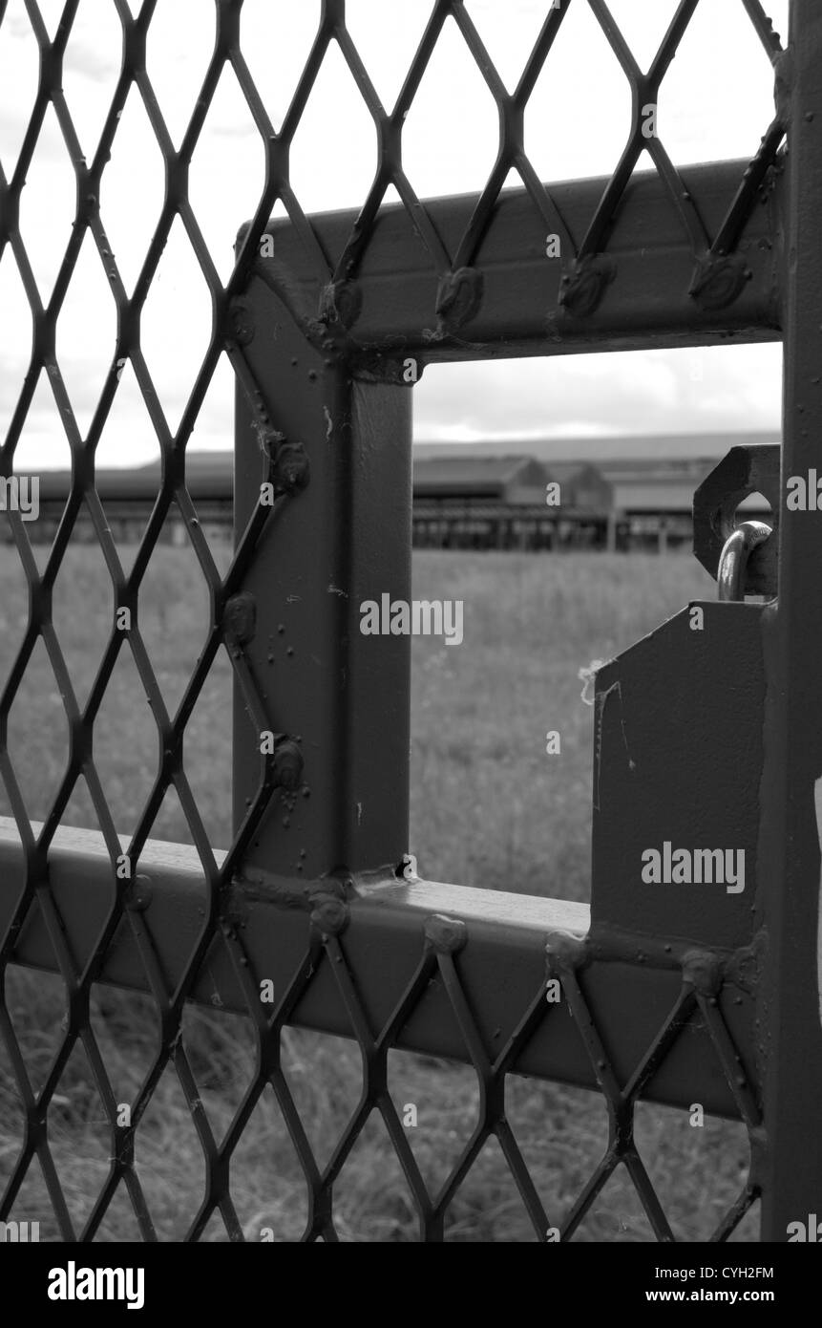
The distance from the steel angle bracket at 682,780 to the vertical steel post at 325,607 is 128 millimeters.
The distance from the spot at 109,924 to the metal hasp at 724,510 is 249 millimeters.
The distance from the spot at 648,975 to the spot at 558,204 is 222 millimeters.
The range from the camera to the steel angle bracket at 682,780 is 536 millimeters.
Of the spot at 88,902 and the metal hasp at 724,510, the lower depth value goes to the metal hasp at 724,510.
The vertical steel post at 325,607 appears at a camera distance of 593 millimeters.
